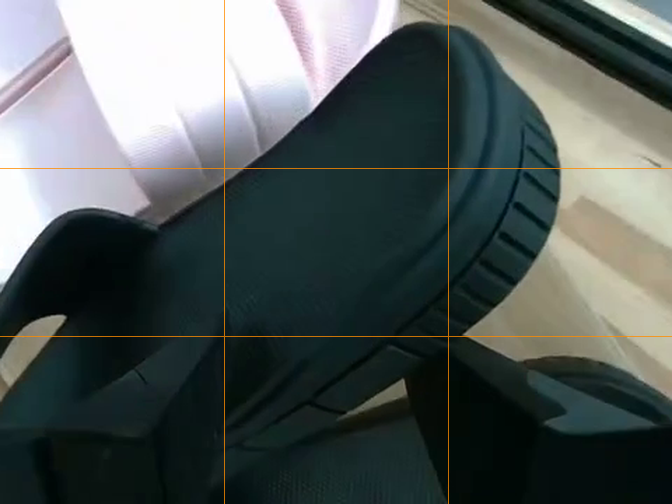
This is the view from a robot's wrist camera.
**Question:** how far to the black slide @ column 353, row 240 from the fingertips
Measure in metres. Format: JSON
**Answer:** {"value_m": 0.024}

